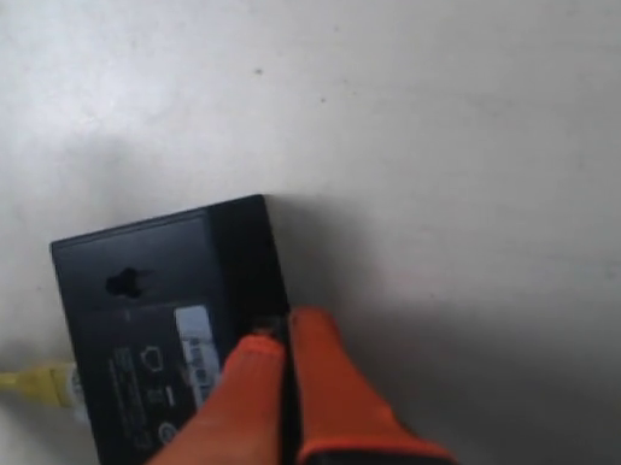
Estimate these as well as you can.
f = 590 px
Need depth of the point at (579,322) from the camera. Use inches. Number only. 5.0
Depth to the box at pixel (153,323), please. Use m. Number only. 0.127
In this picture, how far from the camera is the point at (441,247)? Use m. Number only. 0.136
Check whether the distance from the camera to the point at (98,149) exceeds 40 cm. no
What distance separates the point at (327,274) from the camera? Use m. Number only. 0.147
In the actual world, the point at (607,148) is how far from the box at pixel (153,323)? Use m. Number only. 0.098
